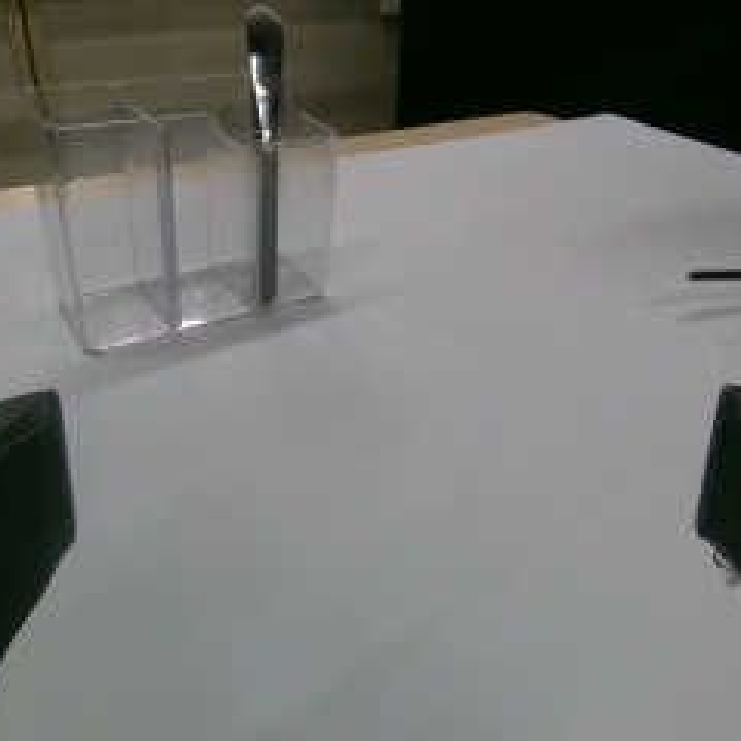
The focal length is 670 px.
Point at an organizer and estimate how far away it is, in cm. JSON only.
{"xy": [152, 180], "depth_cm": 26.8}
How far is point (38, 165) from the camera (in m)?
0.276
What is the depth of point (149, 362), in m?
0.298
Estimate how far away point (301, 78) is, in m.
1.732
